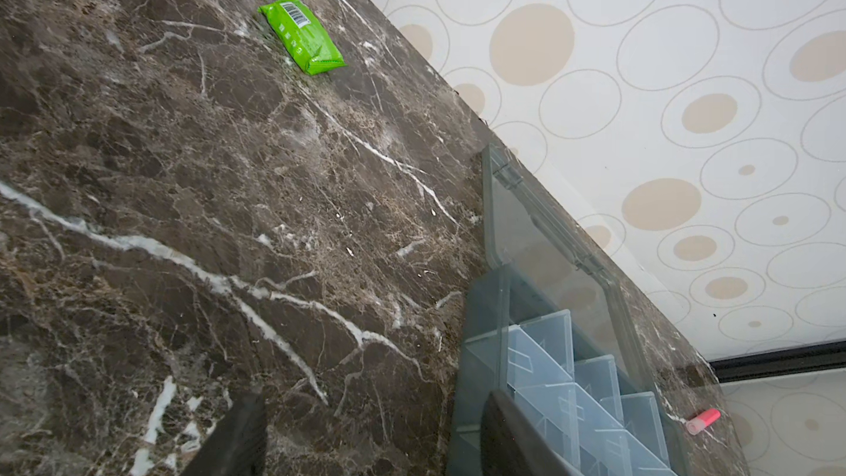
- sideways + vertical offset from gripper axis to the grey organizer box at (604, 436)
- 20.3 cm right, 24.1 cm down.
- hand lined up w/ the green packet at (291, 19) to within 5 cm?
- No.
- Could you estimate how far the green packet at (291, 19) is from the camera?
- 34.3 cm.
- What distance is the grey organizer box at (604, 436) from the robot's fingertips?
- 34.9 cm.
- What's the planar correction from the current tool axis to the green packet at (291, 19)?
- 6.5 cm left, 5.8 cm up.
